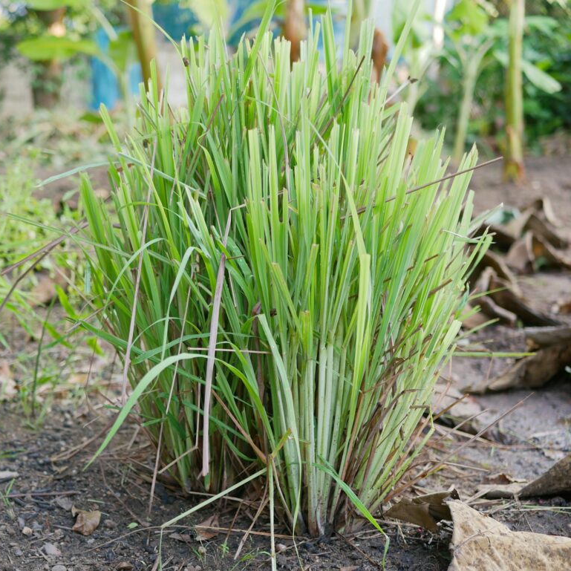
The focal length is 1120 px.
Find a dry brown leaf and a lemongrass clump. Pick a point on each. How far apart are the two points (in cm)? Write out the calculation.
Dry brown leaf: at (423, 509), depth: about 136.0 cm
Lemongrass clump: at (284, 274), depth: about 130.2 cm
Difference in the image plane: about 33.4 cm
Depth difference = 136.0 - 130.2 = 5.8 cm
Distance = sqrt(difference in the image plane^2 + depth difference^2) = sqrt(33.4^2 + 5.8^2) = 33.9 cm
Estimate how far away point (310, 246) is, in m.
1.288
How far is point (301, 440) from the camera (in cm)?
131.2
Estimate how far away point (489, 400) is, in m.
1.991
